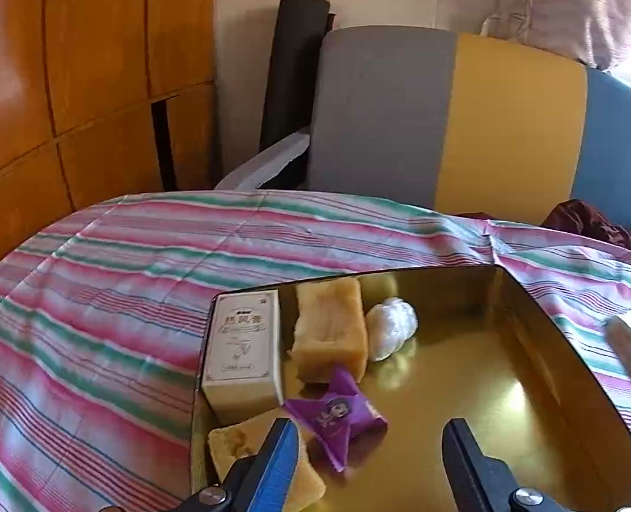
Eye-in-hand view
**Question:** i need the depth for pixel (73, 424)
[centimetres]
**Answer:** Somewhere near 24.5 centimetres.

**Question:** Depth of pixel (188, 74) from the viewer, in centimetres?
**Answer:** Pixel (188, 74) sits about 113.7 centimetres away.

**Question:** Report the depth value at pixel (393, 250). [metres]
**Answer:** About 0.441 metres from the camera.

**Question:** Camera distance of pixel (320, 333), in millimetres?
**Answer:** Depth: 267 millimetres.

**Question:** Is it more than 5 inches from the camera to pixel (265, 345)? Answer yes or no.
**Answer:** Yes

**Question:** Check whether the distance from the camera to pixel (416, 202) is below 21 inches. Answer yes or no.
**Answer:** No

